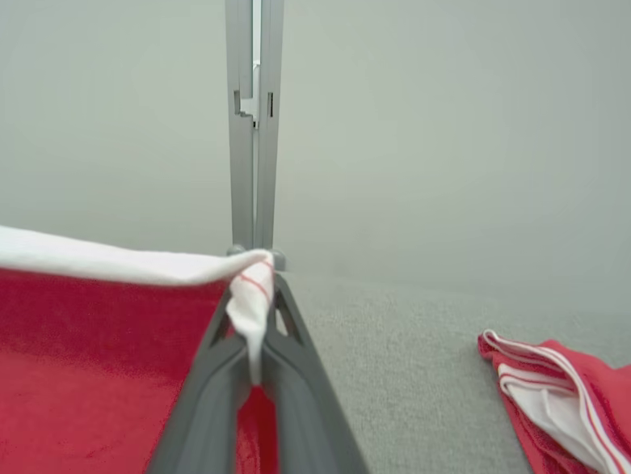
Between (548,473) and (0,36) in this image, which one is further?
(0,36)

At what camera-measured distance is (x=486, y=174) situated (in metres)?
0.622

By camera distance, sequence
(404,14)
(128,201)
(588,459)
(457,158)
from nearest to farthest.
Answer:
(588,459) → (404,14) → (457,158) → (128,201)

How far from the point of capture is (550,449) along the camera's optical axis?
0.231 metres

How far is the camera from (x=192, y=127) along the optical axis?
636 mm

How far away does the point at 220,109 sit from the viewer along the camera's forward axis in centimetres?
62.2

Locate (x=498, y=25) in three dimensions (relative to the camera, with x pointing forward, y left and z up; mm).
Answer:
(542, -224, 261)

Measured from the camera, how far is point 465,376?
0.293 m

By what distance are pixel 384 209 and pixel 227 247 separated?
28.3cm

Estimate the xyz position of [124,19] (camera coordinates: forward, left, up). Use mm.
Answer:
(574, 287, 334)

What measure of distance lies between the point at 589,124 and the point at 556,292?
0.846 ft

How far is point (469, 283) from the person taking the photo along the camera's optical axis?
0.698m

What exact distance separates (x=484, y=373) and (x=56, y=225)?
31.33 inches

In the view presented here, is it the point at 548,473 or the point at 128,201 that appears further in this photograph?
the point at 128,201

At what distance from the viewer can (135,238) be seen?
0.738 meters

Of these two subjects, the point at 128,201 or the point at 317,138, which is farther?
the point at 128,201

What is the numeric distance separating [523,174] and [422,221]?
145 mm

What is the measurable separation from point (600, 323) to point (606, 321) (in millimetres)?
11

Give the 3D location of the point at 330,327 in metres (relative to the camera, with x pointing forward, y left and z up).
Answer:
(0.326, -0.013, -0.073)

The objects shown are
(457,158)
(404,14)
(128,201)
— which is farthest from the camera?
(128,201)

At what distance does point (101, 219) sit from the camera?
0.731 meters

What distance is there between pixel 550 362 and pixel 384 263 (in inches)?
17.30

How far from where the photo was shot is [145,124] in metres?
0.641
